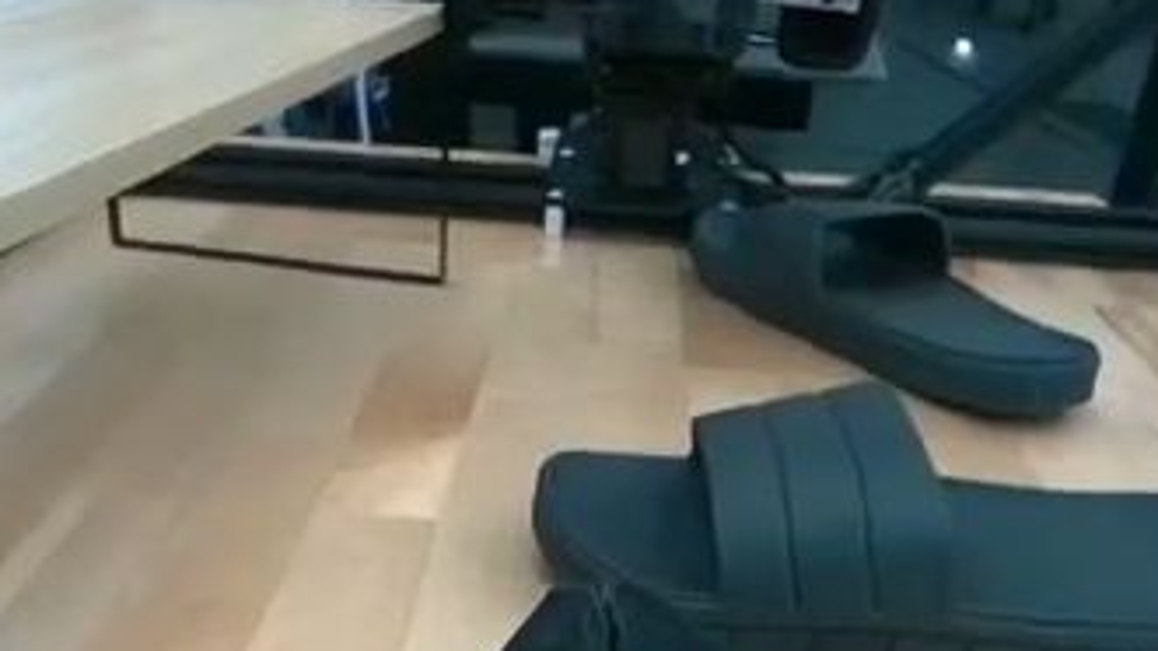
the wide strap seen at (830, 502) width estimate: 0.066 m
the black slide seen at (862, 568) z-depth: 0.330 m
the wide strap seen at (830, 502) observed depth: 0.336 m
